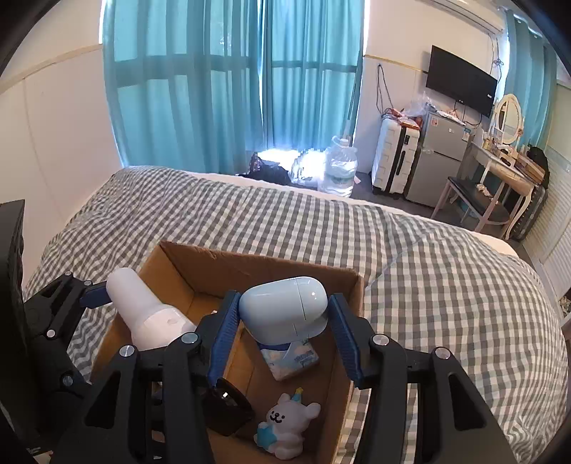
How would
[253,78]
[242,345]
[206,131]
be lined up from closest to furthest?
[242,345], [206,131], [253,78]

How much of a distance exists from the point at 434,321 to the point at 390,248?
14.6cm

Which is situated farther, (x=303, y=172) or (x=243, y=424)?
(x=303, y=172)

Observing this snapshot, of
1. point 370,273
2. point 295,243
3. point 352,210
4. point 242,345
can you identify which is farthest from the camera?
point 352,210

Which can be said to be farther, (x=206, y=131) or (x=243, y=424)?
(x=206, y=131)

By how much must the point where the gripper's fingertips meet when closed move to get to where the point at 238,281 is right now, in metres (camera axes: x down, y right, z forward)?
(0.010, -0.052, 0.108)

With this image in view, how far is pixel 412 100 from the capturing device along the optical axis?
1426 millimetres

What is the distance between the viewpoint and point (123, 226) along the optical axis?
388mm

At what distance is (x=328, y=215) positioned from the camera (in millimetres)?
394

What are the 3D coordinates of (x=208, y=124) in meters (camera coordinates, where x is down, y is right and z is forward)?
(-0.747, -0.498, 1.237)

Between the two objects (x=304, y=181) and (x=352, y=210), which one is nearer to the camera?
(x=352, y=210)

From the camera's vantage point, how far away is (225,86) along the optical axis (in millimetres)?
1244

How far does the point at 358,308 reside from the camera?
16.5 centimetres

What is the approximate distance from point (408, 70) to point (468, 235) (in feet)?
6.19

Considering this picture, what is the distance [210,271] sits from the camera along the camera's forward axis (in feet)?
0.78

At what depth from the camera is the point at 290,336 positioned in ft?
0.36

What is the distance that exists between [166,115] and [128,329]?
1109 mm

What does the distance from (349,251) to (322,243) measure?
0.146ft

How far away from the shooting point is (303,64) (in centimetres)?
156.8

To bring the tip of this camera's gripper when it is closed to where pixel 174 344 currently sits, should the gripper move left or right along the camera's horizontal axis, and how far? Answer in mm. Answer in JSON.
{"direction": "left", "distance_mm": 42}

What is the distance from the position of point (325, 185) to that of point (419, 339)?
1511 millimetres

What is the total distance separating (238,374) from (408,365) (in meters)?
0.22

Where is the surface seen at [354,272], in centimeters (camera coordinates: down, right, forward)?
(2.8, 6.0, 18.2)

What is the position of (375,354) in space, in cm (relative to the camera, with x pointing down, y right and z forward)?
(4.1, 3.3, 6.7)

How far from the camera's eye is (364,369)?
6.2 cm

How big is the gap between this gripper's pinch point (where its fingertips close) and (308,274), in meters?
0.07

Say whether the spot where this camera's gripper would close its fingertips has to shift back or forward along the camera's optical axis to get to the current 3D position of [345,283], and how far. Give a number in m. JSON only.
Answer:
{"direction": "forward", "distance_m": 0.064}
